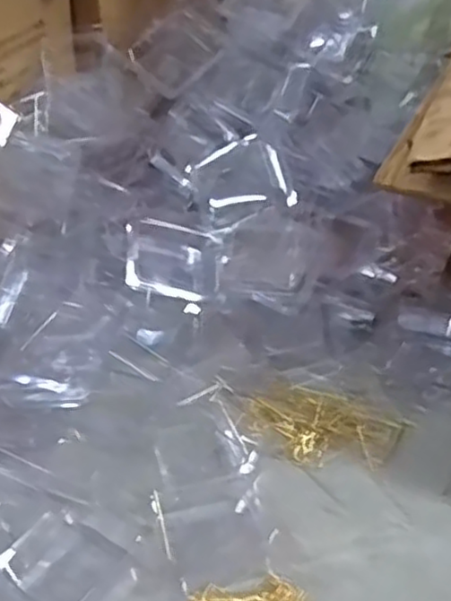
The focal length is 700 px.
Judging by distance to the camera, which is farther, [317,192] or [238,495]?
[317,192]

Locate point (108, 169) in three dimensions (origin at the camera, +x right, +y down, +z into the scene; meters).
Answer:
(-0.118, -0.129, 0.700)

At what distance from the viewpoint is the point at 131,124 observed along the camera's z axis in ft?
2.38

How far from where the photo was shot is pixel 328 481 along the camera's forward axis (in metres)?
0.53

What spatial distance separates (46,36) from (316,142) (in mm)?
314

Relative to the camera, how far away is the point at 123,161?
2.327ft

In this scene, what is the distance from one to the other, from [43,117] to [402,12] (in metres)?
0.44

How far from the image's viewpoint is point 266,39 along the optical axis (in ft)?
2.65

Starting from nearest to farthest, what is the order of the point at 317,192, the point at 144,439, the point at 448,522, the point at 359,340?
1. the point at 448,522
2. the point at 144,439
3. the point at 359,340
4. the point at 317,192

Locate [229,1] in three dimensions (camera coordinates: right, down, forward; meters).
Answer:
(0.001, -0.315, 0.774)

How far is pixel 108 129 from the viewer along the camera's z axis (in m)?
0.71

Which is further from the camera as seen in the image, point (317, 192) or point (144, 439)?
point (317, 192)

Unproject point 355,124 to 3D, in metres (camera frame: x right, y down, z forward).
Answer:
(0.136, -0.187, 0.793)

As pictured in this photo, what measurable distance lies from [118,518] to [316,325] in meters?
0.26

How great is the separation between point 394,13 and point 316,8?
0.303 feet

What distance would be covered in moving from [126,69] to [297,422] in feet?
1.30

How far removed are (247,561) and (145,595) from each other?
7.2 centimetres

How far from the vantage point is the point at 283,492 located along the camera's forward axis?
1.681ft

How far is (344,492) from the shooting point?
1.707 ft

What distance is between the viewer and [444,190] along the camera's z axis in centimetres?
51.9

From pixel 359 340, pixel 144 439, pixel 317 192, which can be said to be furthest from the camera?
pixel 317 192

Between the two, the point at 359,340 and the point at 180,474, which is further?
the point at 359,340

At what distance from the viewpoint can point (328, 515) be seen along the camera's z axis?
1.637 feet
